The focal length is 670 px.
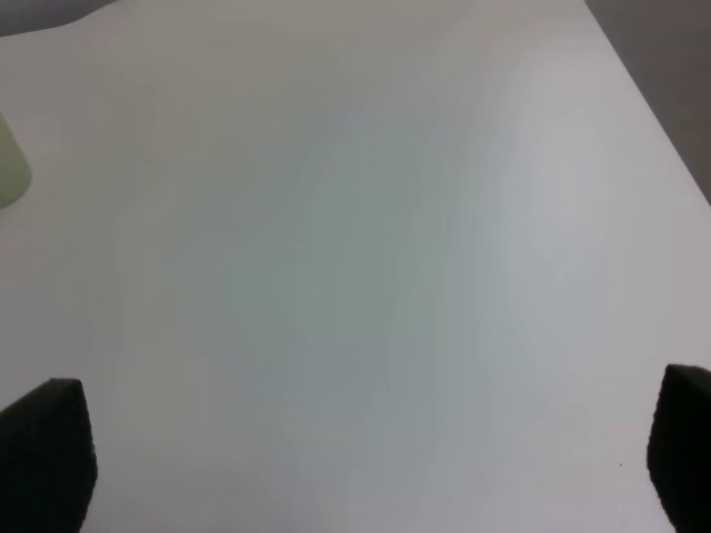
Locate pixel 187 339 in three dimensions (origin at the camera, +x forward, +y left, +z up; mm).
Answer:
(412, 104, -44)

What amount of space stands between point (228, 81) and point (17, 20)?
0.752 ft

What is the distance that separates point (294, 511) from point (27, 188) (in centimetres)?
30.5

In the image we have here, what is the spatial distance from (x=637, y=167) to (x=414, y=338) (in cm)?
23.6

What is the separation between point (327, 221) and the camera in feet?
1.556

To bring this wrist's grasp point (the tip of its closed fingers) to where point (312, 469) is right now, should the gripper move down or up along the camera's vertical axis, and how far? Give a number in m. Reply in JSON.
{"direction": "down", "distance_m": 0.078}

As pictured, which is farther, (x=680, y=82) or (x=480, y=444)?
(x=680, y=82)

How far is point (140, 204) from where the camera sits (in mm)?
480

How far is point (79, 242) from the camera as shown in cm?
45.8

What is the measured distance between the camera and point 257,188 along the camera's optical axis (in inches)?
19.37

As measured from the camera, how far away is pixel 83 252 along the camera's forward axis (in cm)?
45.2

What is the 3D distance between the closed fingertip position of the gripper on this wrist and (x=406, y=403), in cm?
27.6

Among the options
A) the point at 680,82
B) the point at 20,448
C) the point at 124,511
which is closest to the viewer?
the point at 20,448

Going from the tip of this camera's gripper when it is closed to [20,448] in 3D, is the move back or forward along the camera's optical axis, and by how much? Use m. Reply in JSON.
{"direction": "back", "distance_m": 0.026}

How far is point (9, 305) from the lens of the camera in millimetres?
425

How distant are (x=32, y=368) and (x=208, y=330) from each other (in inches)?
3.98

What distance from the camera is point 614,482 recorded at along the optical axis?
36.7 centimetres

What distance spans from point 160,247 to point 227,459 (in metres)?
0.160

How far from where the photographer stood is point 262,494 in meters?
0.356

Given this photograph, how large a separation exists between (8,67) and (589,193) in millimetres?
490

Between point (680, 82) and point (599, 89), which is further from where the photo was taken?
point (680, 82)

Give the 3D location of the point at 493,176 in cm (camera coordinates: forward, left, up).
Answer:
(51.0, -10.2, 6.9)

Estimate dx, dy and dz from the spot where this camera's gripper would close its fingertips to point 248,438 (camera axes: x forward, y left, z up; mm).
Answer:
(254, 63, -64)

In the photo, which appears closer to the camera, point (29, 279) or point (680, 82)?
point (29, 279)

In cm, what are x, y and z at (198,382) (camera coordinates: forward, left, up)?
(39.4, 9.3, -6.7)

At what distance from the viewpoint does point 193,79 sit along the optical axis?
0.574 m

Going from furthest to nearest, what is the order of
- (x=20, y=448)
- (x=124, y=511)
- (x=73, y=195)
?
(x=73, y=195) → (x=124, y=511) → (x=20, y=448)
